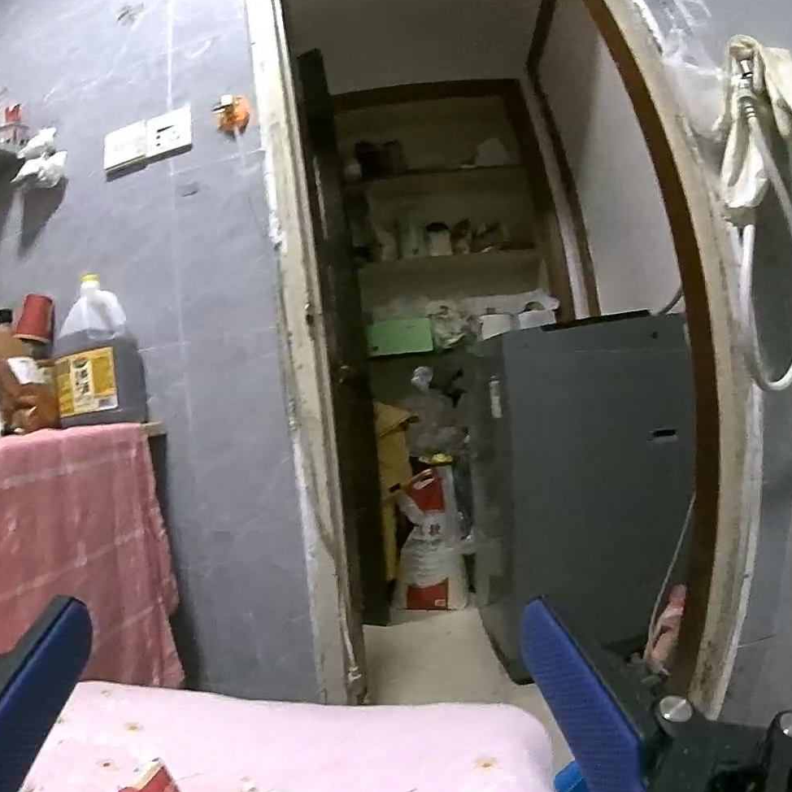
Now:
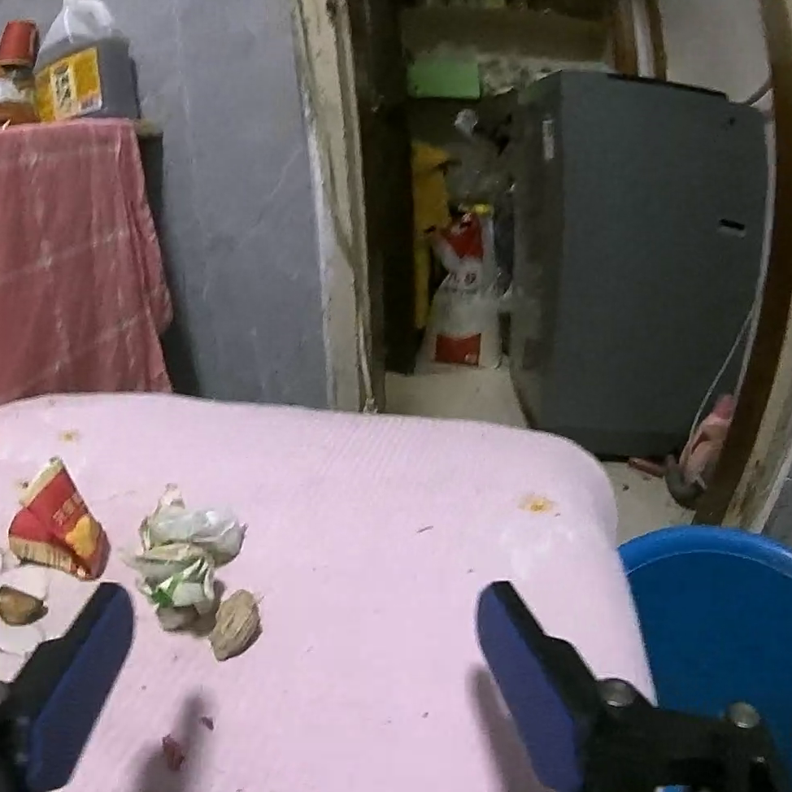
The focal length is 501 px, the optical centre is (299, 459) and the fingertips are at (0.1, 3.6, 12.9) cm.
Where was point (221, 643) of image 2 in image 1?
out of view
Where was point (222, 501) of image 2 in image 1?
[272, 780]
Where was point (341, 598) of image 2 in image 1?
out of view
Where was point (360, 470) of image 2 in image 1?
[366, 753]
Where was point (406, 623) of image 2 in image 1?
out of view
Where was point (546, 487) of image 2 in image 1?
[493, 748]
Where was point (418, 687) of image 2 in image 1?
out of view
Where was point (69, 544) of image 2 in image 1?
out of view
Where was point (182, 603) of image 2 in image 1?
out of view
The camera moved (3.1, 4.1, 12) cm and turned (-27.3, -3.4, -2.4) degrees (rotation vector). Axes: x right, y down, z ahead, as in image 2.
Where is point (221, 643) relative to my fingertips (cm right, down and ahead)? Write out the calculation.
Match in image 1: out of view, so can't triangulate
Depth by eye: about 15.9 cm
Right of the camera: about -2.6 cm
Down from the camera: about 6.2 cm
Offset = (right, down, depth) - fingertips = (-2.6, 6.2, 15.9) - (0.1, 3.6, 12.9) = (-2.7, 2.6, 3.0) cm
If I closed now, would that point be between the fingertips? no
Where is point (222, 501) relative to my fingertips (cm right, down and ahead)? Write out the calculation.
Match in image 1: (272, 780)
Lens distortion: too large to triangulate
Depth by eye: about 23.8 cm
Right of the camera = (x - centre x) * depth / focal length = (222 - 299) * 23.8 / 501 = -3.7 cm
Down from the camera = (y - centre y) * depth / focal length = (501 - 459) * 23.8 / 501 = 2.0 cm
Offset = (right, down, depth) - fingertips = (-3.7, 2.0, 23.8) - (0.1, 3.6, 12.9) = (-3.8, -1.6, 10.9) cm
If I closed now, would that point be between the fingertips? no
